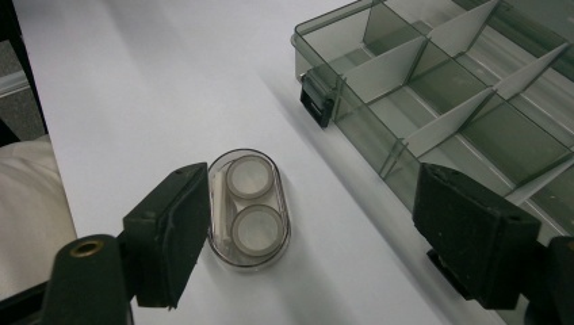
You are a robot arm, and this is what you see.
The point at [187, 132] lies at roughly 19.4 cm from the camera.
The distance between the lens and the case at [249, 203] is 15.6 cm.
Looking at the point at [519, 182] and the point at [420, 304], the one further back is the point at [519, 182].
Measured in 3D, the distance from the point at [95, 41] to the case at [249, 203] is 19.9 cm.
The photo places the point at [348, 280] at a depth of 14.8 cm.
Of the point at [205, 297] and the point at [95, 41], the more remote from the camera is the point at [95, 41].
